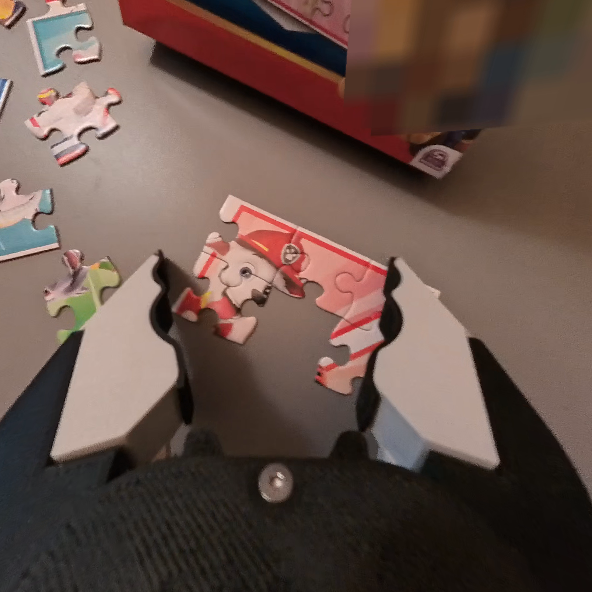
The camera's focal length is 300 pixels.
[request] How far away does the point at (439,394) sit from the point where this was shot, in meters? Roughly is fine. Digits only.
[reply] 0.07
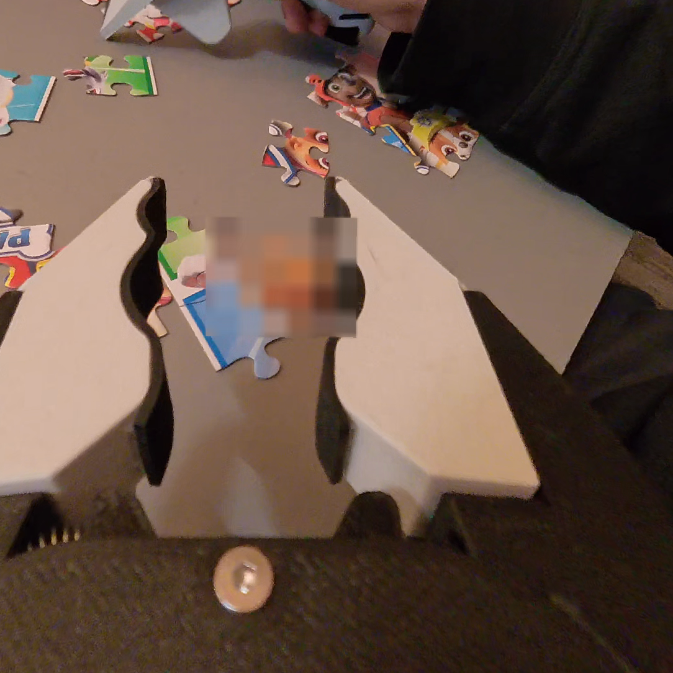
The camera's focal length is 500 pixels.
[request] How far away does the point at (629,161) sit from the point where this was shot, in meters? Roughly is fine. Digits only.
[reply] 0.28
